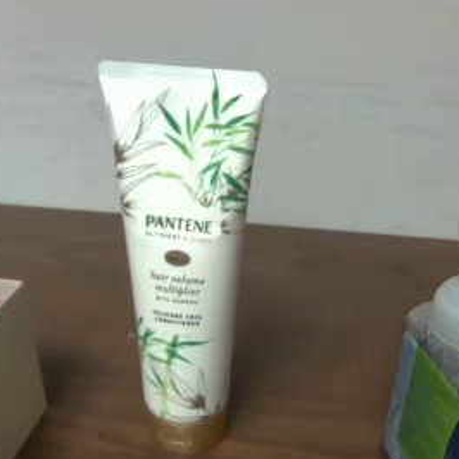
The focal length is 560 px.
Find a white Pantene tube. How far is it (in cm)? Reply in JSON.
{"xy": [178, 245], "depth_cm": 26.7}
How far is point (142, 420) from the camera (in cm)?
35.2
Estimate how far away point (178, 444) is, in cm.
32.6
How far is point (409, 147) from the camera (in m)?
0.56
